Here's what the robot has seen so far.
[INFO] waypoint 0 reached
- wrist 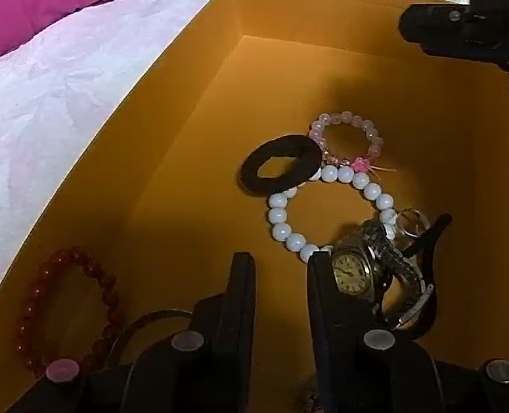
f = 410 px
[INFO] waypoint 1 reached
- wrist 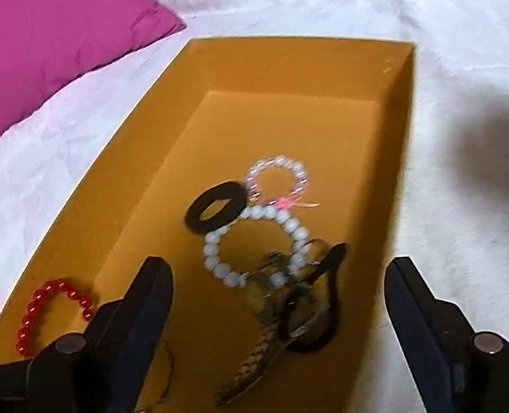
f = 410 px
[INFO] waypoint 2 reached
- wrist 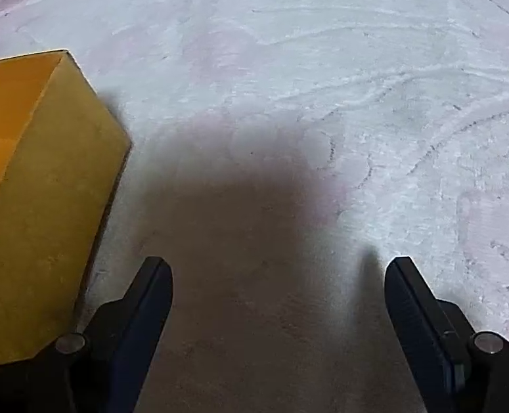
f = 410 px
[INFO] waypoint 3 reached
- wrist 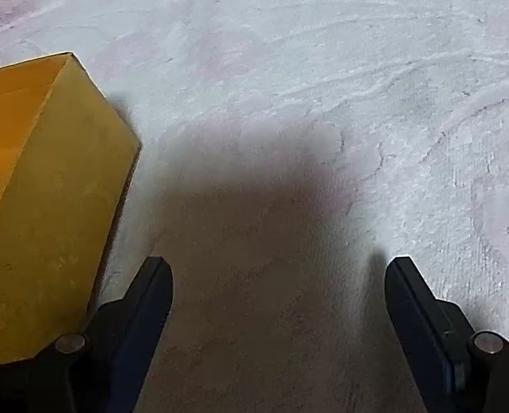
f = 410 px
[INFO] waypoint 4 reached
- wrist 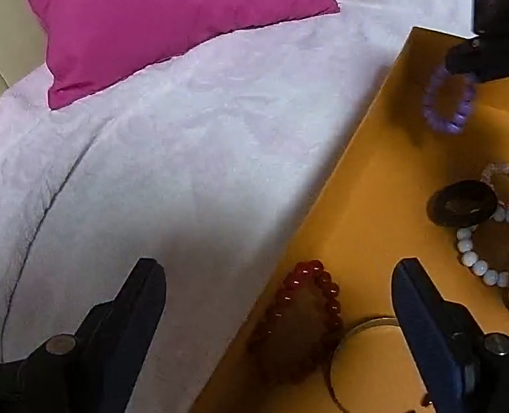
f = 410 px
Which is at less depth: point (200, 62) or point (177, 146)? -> Point (177, 146)
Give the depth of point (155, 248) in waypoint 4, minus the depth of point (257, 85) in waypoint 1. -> -8.7 centimeters
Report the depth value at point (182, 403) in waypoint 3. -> 13.1 centimeters
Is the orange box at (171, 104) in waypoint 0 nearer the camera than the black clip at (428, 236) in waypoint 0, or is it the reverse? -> The black clip
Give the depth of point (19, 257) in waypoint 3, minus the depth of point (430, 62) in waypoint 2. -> -6.3 centimeters
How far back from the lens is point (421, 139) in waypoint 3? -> 15.5 centimeters
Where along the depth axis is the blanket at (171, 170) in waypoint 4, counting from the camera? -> 31.5 centimeters
